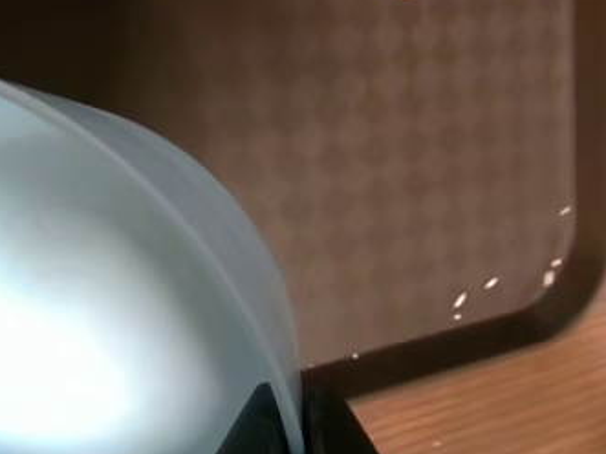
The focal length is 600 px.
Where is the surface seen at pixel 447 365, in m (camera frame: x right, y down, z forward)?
(0.062, 0.059, 0.257)

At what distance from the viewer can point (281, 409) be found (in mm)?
81

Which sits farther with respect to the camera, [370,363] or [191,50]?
[370,363]

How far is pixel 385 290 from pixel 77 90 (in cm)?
14.2

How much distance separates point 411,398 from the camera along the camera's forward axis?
27.1 centimetres

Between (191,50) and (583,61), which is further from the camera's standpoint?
(583,61)

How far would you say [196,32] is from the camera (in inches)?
7.98

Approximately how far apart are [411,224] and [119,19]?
0.450 ft

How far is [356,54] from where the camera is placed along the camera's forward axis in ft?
0.740

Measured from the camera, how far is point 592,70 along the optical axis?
0.260 metres

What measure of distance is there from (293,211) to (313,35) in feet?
0.217

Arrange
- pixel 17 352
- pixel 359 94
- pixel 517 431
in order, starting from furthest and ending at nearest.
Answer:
pixel 517 431, pixel 359 94, pixel 17 352

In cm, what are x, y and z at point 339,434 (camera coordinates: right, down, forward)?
(0.4, 2.6, 7.5)

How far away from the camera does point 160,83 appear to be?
20.2 centimetres

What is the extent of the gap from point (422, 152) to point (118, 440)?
0.164 metres

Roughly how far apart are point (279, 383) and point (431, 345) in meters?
0.191

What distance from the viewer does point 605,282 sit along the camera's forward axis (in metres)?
0.276

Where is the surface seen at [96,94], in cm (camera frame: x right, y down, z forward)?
(-6.9, -4.4, 19.5)

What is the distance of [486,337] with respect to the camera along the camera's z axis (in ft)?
0.884

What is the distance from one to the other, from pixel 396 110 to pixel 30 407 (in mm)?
168

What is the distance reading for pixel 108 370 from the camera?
0.127 metres

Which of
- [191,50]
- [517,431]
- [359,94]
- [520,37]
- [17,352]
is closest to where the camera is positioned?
[17,352]

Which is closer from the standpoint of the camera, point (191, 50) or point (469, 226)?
point (191, 50)
